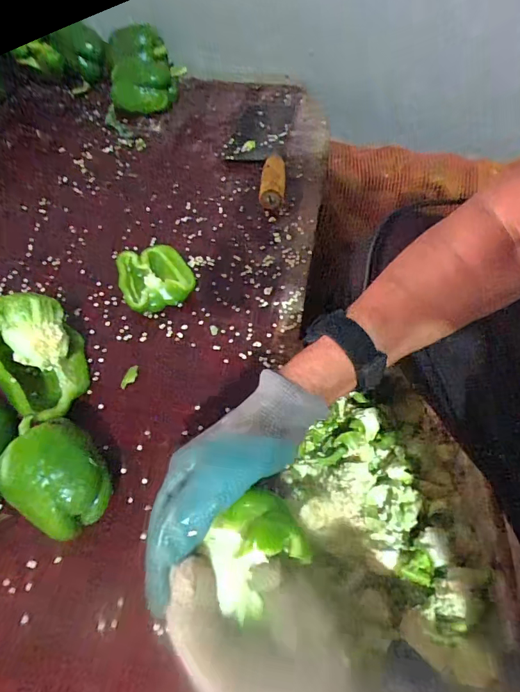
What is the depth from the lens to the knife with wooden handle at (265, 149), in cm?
59.2
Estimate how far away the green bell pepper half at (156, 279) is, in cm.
46.8
